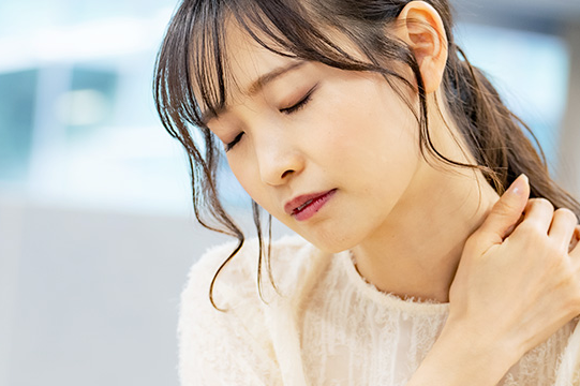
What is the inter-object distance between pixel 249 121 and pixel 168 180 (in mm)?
4665

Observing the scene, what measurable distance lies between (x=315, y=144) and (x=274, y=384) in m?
0.30

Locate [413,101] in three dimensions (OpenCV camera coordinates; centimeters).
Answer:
(10, -8, 115)

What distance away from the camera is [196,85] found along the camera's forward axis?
1103 millimetres

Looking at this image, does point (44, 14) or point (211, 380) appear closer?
point (211, 380)

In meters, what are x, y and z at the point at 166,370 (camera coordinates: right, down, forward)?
(-0.26, 0.38, 3.01)

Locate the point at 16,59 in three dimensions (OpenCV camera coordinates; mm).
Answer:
(-1060, -517, 5584)

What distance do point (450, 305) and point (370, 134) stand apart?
7.7 inches

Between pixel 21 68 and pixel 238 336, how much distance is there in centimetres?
449

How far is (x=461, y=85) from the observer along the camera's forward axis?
4.24 ft

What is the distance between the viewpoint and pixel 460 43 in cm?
135

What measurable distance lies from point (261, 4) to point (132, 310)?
2003 mm

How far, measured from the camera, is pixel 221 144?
127 centimetres

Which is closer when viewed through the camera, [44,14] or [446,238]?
[446,238]

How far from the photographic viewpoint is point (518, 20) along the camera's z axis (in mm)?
5997

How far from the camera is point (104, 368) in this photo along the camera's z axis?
2994 millimetres

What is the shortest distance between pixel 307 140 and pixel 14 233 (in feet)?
6.48

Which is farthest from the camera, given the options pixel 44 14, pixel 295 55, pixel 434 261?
pixel 44 14

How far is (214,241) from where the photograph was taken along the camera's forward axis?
301 centimetres

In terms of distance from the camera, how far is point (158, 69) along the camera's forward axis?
1.15m

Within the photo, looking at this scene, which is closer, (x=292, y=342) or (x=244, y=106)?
(x=244, y=106)

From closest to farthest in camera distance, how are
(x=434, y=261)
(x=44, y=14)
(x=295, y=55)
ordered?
(x=295, y=55)
(x=434, y=261)
(x=44, y=14)

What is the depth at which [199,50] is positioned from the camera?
3.61 ft
